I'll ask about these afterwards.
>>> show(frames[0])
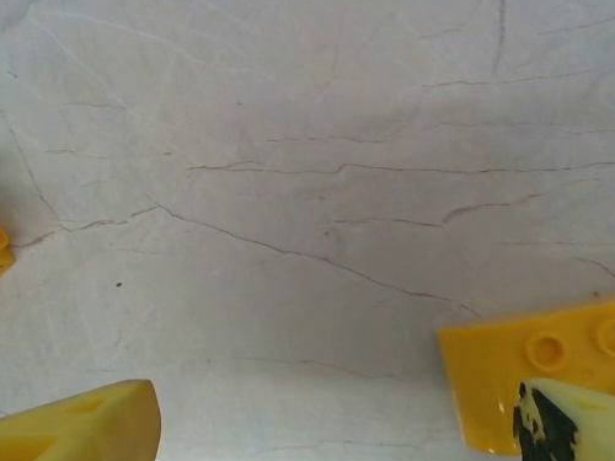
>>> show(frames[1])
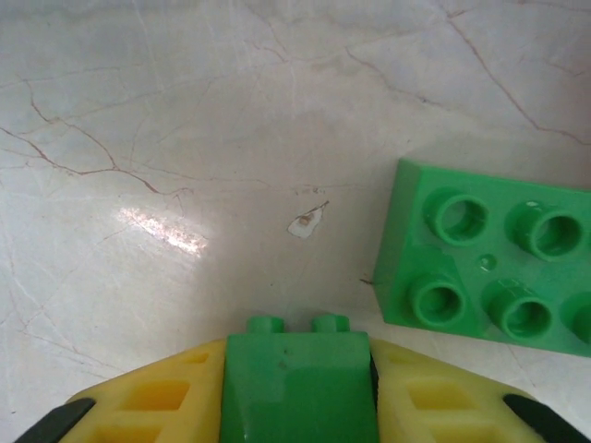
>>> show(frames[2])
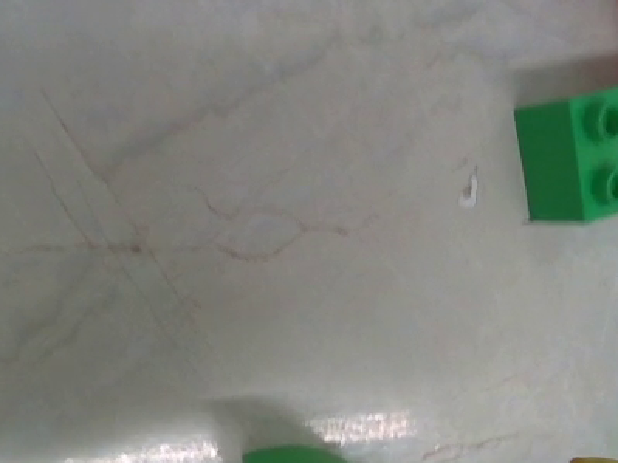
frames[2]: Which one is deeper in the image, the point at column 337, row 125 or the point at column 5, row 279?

point at column 337, row 125

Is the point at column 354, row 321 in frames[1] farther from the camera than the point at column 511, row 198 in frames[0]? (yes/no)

No

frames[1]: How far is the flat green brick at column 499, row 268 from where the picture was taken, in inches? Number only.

2.6

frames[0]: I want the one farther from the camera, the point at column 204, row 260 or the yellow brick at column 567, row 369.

point at column 204, row 260

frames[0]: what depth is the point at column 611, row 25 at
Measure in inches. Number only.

5.3

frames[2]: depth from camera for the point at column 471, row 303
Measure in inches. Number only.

6.6

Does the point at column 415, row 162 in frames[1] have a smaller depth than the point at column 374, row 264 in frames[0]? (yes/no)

Yes

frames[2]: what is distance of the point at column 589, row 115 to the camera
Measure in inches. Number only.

6.1

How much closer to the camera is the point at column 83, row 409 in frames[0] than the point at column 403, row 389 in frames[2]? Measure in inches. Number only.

3.2

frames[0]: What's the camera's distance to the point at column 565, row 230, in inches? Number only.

5.2

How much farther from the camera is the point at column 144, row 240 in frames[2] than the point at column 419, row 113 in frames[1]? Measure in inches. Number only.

2.1

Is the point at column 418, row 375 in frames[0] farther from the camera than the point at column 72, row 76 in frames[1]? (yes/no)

Yes

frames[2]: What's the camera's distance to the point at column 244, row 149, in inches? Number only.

5.5

